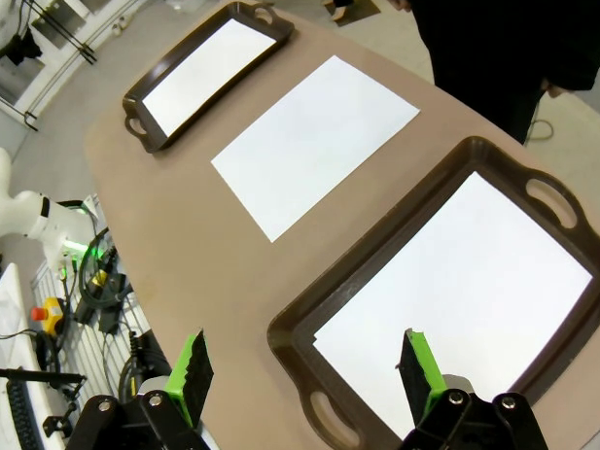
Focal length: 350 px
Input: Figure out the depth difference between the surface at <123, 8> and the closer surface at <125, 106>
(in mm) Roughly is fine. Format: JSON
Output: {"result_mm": 2424}
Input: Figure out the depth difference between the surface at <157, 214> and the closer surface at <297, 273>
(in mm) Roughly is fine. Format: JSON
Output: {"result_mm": 138}
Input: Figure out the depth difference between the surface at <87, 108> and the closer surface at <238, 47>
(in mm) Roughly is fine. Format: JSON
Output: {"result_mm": 2073}
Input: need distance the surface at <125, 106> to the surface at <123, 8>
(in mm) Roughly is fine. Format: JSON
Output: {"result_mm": 3693}
